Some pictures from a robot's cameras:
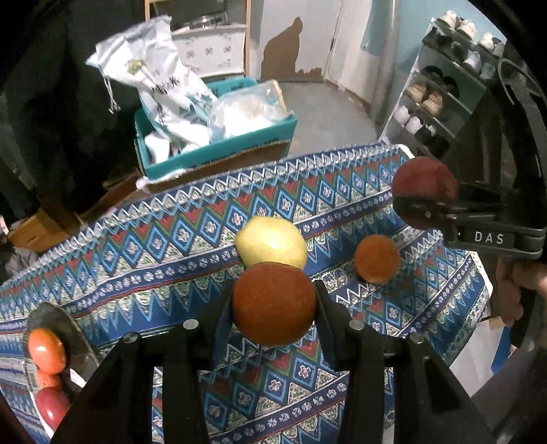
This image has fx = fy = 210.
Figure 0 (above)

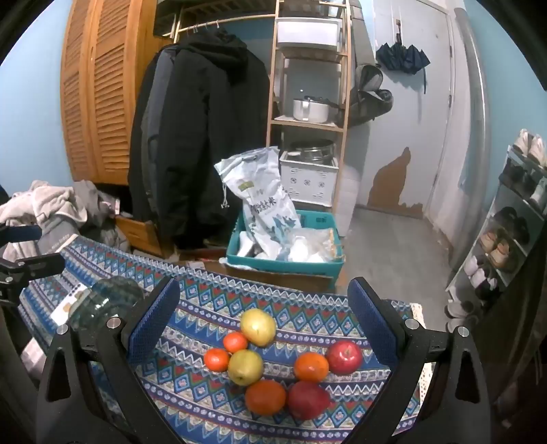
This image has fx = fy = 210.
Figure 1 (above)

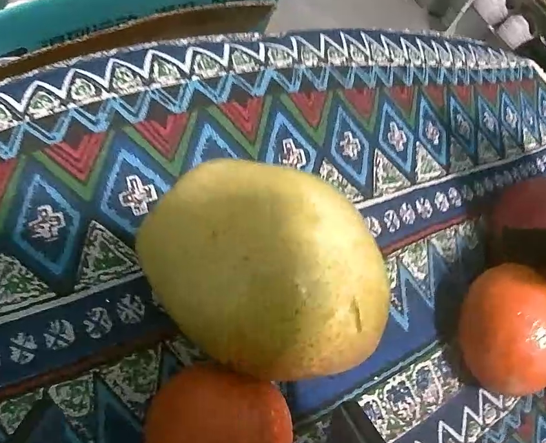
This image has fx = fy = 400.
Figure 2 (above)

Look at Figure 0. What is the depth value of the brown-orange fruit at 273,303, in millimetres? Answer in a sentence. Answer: The brown-orange fruit at 273,303 lies at roughly 87 mm from the camera.
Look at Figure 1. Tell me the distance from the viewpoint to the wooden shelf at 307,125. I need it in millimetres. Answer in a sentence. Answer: The depth of the wooden shelf at 307,125 is 706 mm.
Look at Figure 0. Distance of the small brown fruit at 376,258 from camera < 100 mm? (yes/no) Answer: No.
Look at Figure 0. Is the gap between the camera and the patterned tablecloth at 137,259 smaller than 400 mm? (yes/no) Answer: Yes.
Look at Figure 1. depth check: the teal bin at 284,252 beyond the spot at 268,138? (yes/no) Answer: No.
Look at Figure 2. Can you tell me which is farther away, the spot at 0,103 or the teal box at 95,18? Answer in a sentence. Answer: Of the two, the spot at 0,103 and the teal box at 95,18, the farther is the teal box at 95,18.
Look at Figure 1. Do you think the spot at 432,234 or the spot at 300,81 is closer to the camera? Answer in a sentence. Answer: Out of the spot at 432,234 and the spot at 300,81, closest to the camera is the spot at 300,81.
